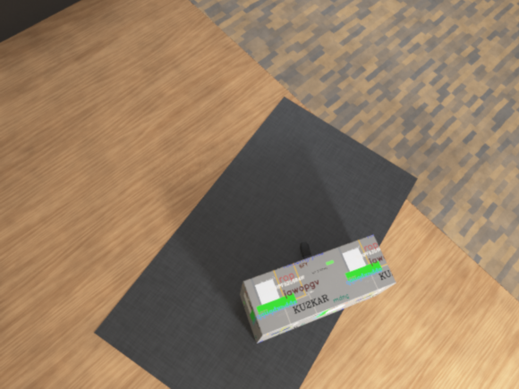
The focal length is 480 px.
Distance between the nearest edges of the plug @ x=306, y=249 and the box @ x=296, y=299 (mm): 8
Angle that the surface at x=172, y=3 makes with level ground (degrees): 0
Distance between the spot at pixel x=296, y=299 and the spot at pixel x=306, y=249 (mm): 126
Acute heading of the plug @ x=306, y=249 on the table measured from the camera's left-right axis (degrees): 77
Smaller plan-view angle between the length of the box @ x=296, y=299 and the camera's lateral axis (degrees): 20
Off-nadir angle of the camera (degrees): 23
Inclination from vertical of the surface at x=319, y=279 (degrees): 90
